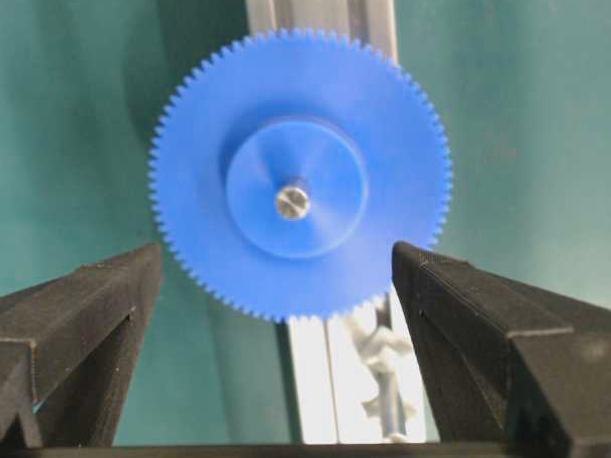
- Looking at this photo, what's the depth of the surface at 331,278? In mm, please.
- Somewhere near 243 mm.
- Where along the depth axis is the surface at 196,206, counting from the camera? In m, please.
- 0.238 m or so.
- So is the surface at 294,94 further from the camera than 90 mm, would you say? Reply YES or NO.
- YES
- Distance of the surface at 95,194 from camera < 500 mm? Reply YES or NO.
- YES
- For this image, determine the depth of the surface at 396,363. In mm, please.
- Roughly 270 mm from the viewpoint.
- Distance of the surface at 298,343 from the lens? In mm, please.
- That's 282 mm.
